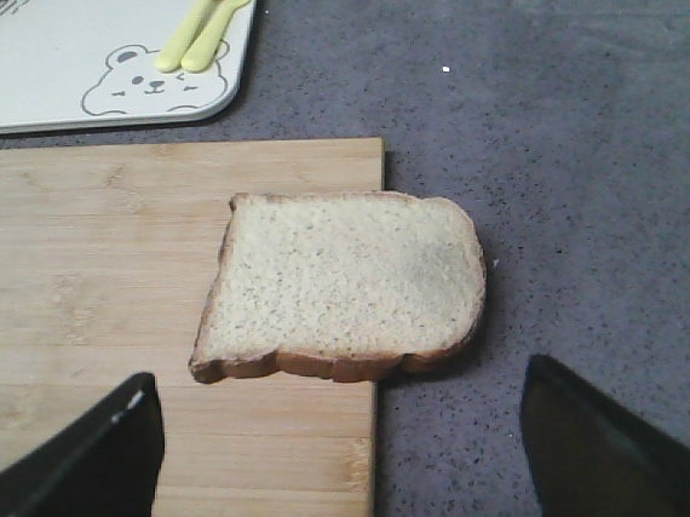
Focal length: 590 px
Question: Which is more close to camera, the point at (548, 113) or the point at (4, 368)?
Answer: The point at (4, 368)

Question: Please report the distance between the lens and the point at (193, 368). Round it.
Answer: 28 centimetres

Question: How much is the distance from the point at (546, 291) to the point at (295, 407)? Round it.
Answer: 15 centimetres

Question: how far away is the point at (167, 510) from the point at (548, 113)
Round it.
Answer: 33 centimetres

